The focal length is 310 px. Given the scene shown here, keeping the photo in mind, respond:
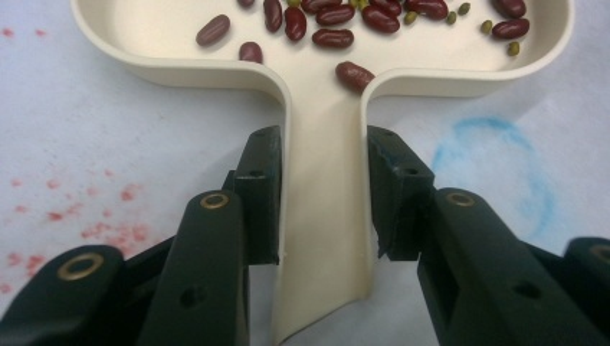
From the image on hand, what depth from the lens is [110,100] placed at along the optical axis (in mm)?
119

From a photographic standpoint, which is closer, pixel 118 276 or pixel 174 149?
pixel 118 276

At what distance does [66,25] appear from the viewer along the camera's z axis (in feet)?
0.415

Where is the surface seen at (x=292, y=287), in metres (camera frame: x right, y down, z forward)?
(-0.004, 0.034, 0.093)

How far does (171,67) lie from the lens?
0.093m

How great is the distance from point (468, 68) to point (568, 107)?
0.154 feet

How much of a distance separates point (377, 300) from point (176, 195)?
0.078 meters

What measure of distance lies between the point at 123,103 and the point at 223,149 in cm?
4.4

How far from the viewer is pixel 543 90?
12.4 centimetres

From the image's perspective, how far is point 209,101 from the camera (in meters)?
0.119

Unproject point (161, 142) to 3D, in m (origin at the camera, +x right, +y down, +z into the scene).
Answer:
(-0.053, -0.012, 0.115)

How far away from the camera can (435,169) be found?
0.115 meters

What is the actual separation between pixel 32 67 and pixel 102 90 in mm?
30

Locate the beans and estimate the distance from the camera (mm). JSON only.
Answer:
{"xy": [334, 35], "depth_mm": 111}

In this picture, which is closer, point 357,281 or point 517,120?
point 357,281

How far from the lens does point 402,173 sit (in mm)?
71

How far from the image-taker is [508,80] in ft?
0.330

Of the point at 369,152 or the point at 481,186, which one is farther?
the point at 481,186
